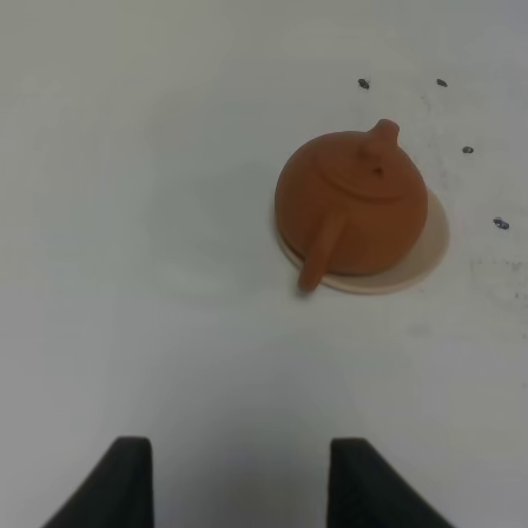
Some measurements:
Question: Where is the brown teapot left-right relative to the gripper fingers, and how far in centimetres? Format: JSON Count left as positive.
Answer: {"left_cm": -6.5}

Question: how far do the fingers have to go forward to get to the brown teapot
In centimetres, please. Format: JSON
Answer: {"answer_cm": 26.9}

